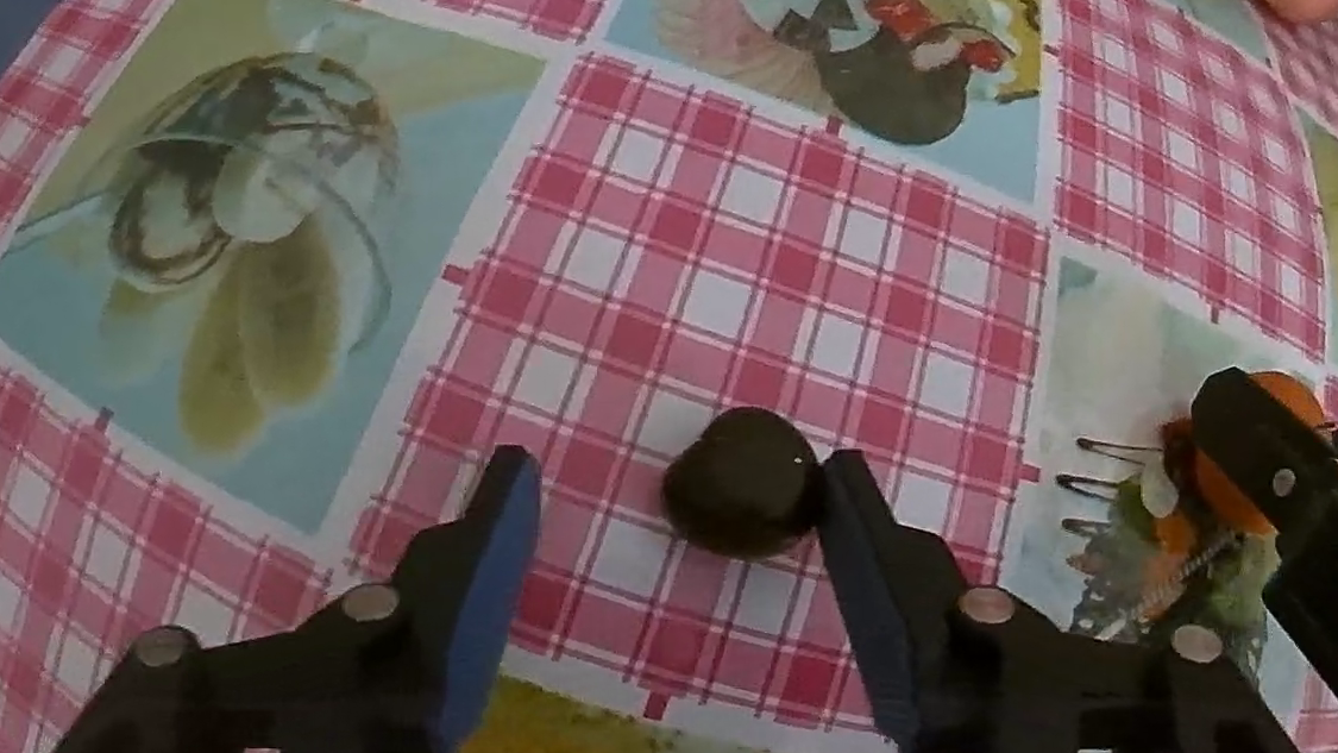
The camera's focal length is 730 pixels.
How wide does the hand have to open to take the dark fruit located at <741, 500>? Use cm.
2.6
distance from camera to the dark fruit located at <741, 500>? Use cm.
11.6
